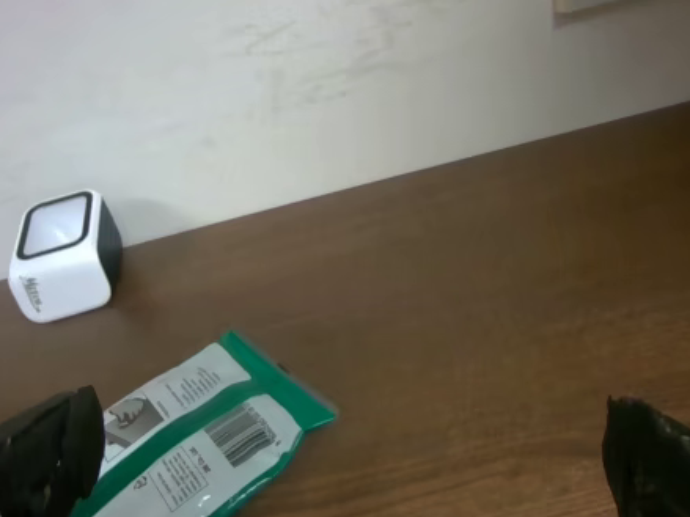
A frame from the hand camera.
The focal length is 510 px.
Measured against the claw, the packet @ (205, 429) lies left.
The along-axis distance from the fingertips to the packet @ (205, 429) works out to 16.3 centimeters.
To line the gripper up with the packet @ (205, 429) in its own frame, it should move 8.5 centimeters left and 16.6 centimeters down.
